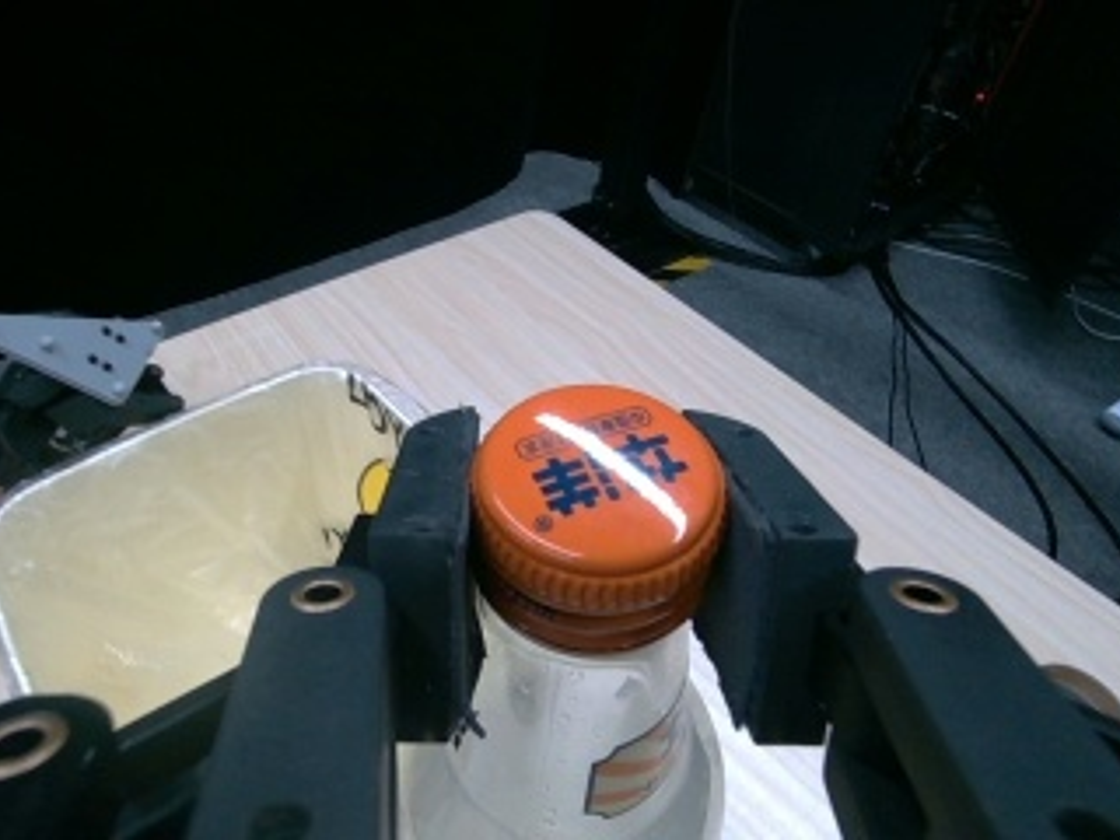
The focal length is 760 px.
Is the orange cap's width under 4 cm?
Yes
